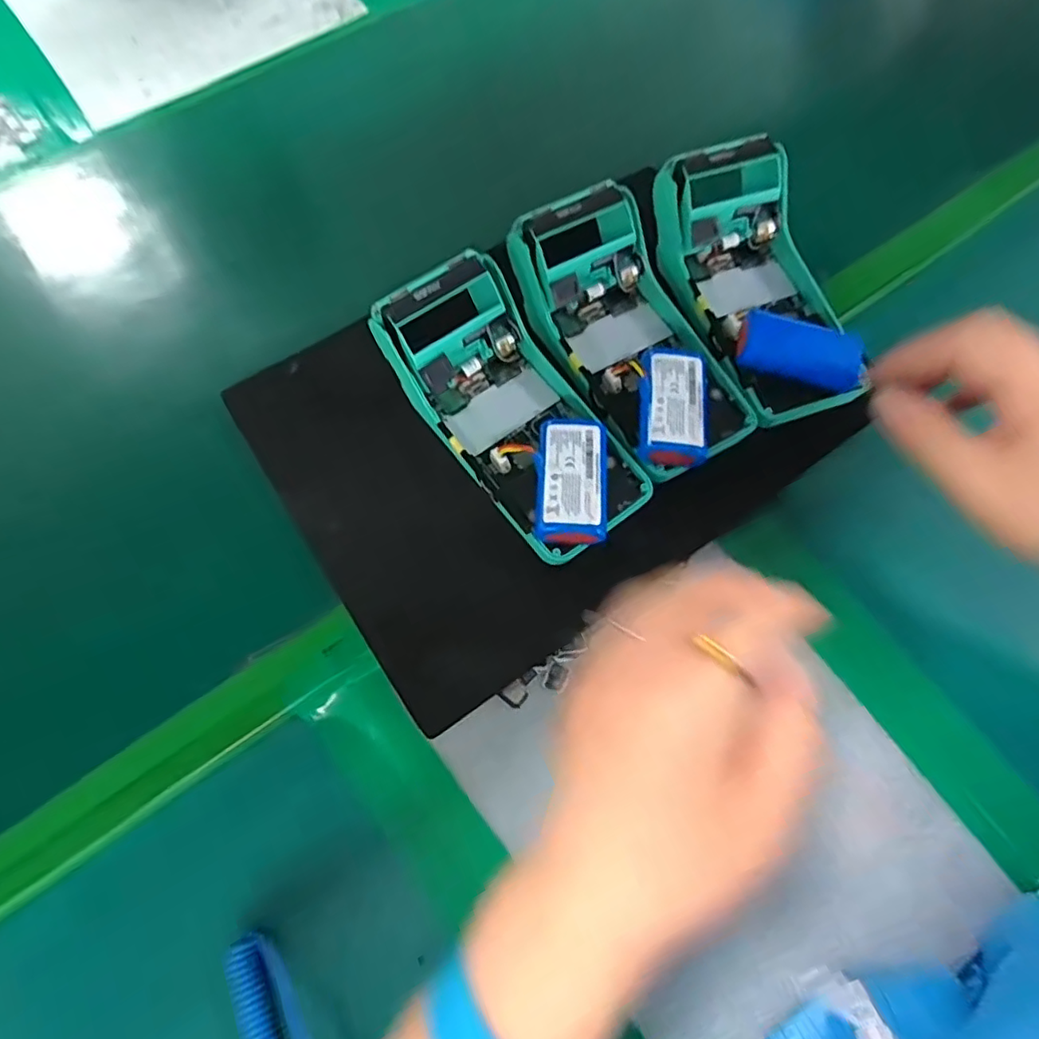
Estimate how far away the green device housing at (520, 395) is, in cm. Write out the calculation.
Endpoints: (413, 279), (601, 540)
Physical size ≈ 17.8 cm
Size in the image = √((601 - 413)² + (540 - 279)²) = 322 px
Focal length ≈ 590 px
Distance from the camera = focal length × physical size / size in the image = 590 × 17.8 / 322 = 32.6 cm
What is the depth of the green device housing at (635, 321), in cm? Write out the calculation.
Endpoints: (548, 203), (695, 466)
Physical size ≈ 17.5 cm
Size in the image = √((695 - 548)² + (466 - 203)²) = 301 px
Distance from the camera = focal length × physical size / size in the image = 590 × 17.5 / 301 = 34.3 cm
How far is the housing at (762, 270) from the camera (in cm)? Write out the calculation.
Endpoints: (701, 148), (796, 420)
Physical size ≈ 16.9 cm
Size in the image = √((796 - 701)² + (420 - 148)²) = 288 px
Distance from the camera = focal length × physical size / size in the image = 590 × 16.9 / 288 = 34.6 cm
